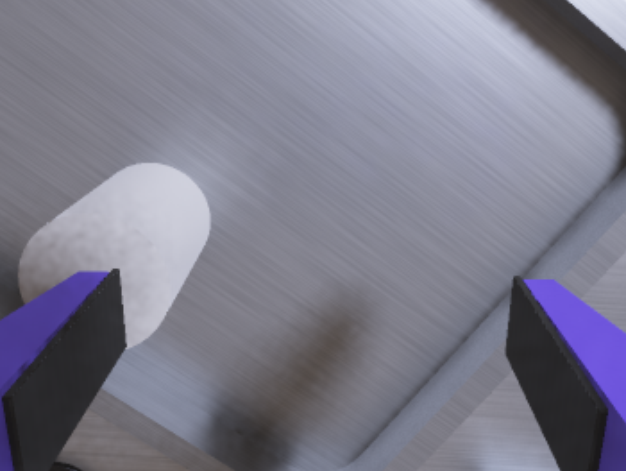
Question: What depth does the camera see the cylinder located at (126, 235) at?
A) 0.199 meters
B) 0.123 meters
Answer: B

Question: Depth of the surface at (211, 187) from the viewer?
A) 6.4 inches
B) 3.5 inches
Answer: A

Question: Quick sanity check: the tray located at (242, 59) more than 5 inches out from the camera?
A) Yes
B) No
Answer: A

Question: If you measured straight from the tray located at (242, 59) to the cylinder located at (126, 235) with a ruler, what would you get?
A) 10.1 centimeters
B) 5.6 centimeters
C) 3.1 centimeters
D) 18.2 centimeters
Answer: B

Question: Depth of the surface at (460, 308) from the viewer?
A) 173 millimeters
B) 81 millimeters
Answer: A

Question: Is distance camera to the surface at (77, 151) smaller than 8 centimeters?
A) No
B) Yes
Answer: A

